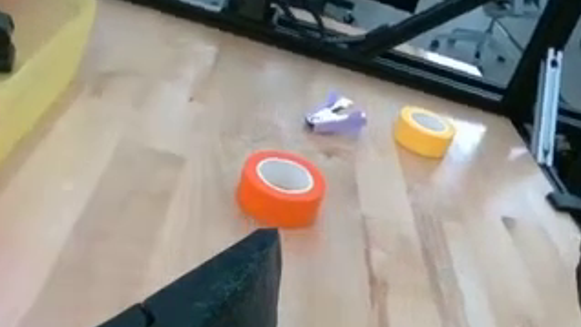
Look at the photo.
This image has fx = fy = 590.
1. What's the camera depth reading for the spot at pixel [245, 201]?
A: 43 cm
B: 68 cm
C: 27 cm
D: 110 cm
A
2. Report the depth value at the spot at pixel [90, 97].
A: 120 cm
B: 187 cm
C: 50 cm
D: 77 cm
C
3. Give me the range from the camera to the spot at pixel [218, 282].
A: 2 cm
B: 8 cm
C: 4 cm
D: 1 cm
B
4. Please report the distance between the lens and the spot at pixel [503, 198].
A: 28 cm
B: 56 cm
B
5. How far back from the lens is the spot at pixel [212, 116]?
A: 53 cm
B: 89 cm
A
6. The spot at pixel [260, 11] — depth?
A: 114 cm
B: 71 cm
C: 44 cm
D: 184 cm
B
